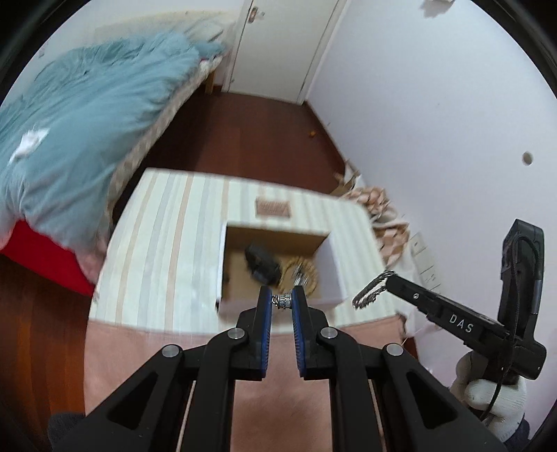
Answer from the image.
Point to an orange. no orange in view
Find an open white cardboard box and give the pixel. [334, 264]
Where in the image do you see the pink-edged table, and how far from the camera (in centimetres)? [128, 352], 21.7 cm
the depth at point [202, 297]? 30.5 cm
